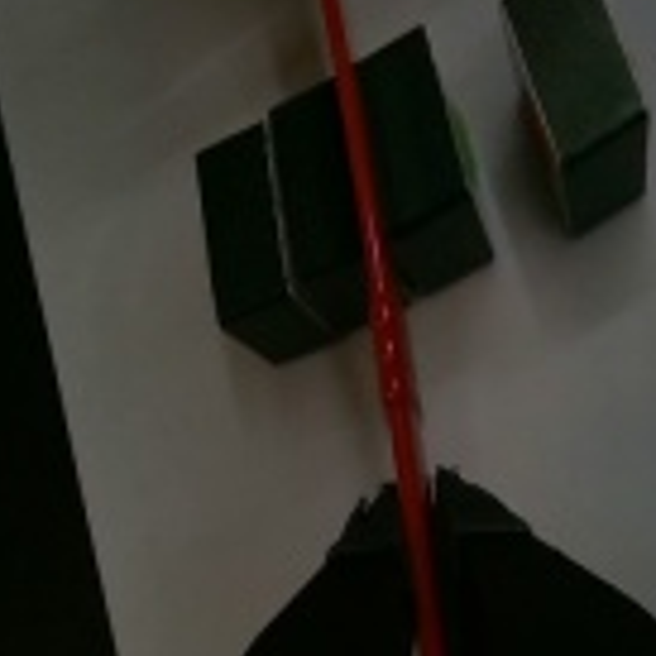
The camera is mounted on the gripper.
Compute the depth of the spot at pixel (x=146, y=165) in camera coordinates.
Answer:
25.0 cm
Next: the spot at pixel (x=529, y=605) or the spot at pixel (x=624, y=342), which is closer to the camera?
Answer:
the spot at pixel (x=529, y=605)
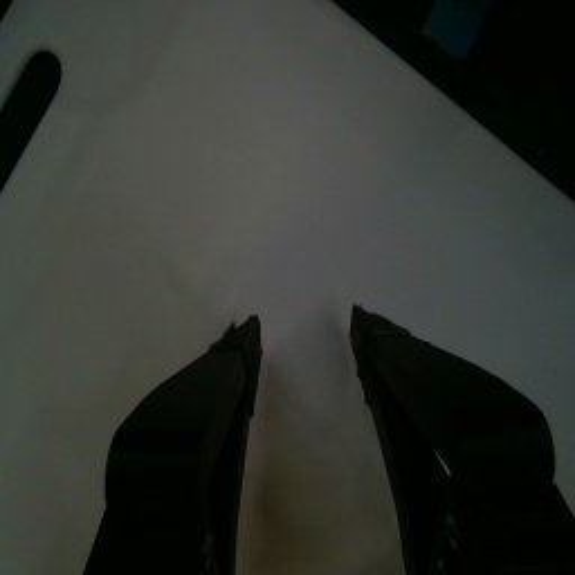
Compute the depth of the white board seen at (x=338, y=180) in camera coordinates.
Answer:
16.4 cm
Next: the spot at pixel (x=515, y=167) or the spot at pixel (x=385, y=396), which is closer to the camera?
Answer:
the spot at pixel (x=385, y=396)
